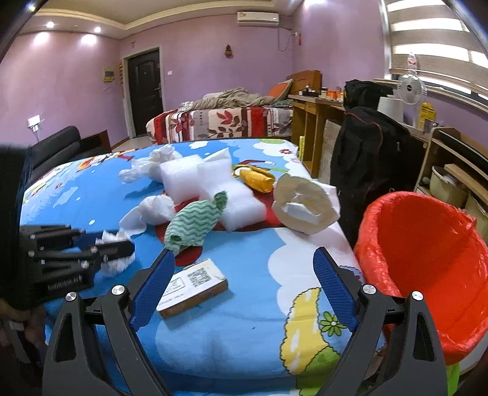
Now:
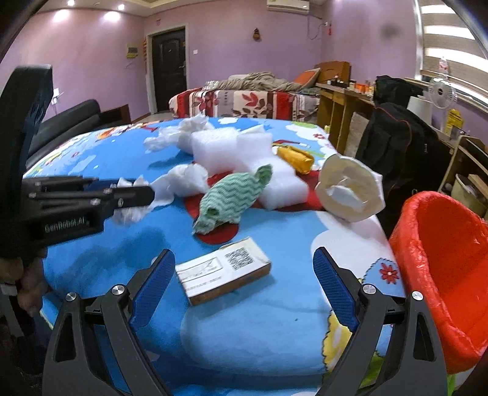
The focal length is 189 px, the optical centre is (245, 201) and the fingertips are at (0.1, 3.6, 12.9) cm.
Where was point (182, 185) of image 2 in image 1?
[152, 215]
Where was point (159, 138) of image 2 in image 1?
[132, 170]
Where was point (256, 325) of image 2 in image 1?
[218, 334]
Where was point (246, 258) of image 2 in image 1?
[205, 276]
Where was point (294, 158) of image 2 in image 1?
[254, 179]
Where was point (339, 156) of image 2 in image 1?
[291, 174]
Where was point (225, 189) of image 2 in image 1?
[186, 217]
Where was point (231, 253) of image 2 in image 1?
[192, 273]
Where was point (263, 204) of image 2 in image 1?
[224, 226]
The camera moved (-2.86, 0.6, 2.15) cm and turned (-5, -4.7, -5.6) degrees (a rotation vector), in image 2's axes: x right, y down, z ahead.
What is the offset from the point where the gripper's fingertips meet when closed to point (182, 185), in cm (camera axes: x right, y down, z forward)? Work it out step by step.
Same point in image 1: (152, 215)
Lens distortion: too large to triangulate
Depth ~ 20.3 cm
Right of the camera ~ -7.0 cm
Down from the camera ~ -1.8 cm
Offset = (right, down, depth) - fingertips = (-7.0, -1.8, 20.3) - (0.1, 3.6, 12.9) = (-7.1, -5.4, 7.4) cm
Is that point where the fingertips would close? no
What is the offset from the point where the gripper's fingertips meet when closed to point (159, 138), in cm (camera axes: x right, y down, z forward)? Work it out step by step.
Same point in image 1: (132, 170)
Lens distortion: too large to triangulate
Depth ~ 28.2 cm
Right of the camera ~ -14.4 cm
Down from the camera ~ -10.7 cm
Offset = (right, down, depth) - fingertips = (-14.4, -10.7, 28.2) - (0.1, 3.6, 12.9) = (-14.5, -14.3, 15.3) cm
Is that point where the fingertips would close? no
